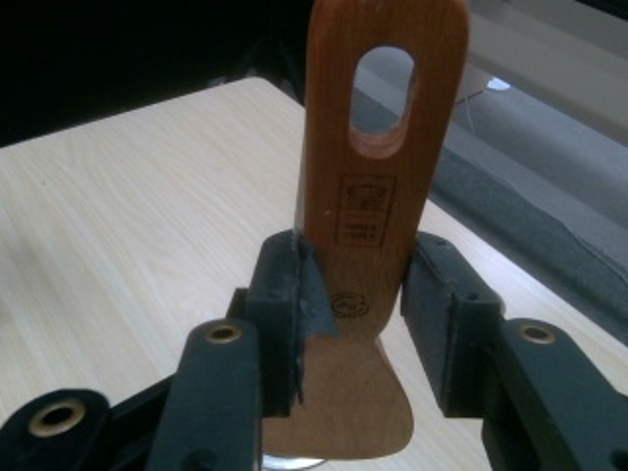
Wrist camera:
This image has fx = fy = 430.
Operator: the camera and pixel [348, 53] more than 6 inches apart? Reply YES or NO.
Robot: NO.
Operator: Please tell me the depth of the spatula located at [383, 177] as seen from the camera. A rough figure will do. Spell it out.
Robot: Three inches.
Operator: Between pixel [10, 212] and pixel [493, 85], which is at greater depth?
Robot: Pixel [493, 85].
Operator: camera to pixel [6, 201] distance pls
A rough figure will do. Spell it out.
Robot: Nineteen inches.
